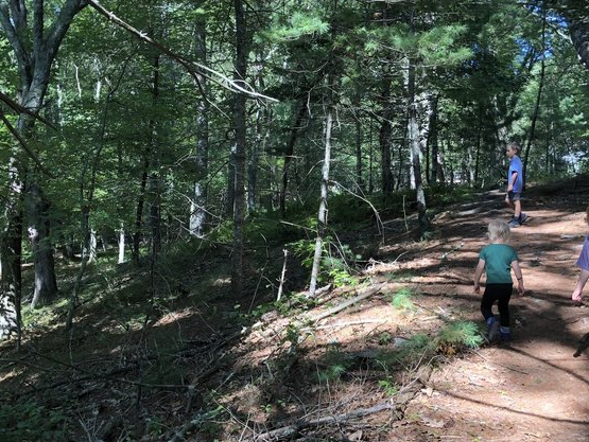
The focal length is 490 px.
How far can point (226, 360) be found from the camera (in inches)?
247

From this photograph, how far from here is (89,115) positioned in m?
12.1

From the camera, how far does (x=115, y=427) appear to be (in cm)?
545

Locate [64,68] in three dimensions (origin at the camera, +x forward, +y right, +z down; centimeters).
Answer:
(2406, -1148, -762)

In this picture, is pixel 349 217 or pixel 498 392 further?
pixel 349 217

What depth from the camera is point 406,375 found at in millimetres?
4746

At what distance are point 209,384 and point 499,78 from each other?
13303 millimetres

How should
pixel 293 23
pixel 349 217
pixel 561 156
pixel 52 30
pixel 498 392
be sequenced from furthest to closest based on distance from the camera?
pixel 561 156, pixel 349 217, pixel 52 30, pixel 293 23, pixel 498 392

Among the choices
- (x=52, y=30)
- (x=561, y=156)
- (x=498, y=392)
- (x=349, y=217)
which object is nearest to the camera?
(x=498, y=392)

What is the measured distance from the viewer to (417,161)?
10.1 metres

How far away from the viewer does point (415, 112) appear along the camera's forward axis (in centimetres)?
944

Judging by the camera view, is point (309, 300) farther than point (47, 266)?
No

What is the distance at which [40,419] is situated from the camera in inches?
239

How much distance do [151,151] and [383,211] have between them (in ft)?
22.1

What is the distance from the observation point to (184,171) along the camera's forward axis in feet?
34.8

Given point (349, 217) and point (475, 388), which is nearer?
point (475, 388)

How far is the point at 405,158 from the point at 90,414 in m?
22.3

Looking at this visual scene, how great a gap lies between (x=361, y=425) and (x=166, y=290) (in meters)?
7.50

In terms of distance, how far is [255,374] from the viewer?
18.4 feet

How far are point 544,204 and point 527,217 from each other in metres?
1.65

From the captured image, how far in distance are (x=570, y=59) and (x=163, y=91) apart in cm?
2474

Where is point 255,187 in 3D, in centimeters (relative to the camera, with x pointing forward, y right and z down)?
(1837, -148, -128)

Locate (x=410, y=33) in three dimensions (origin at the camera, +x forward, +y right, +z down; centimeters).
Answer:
(828, 196, -319)
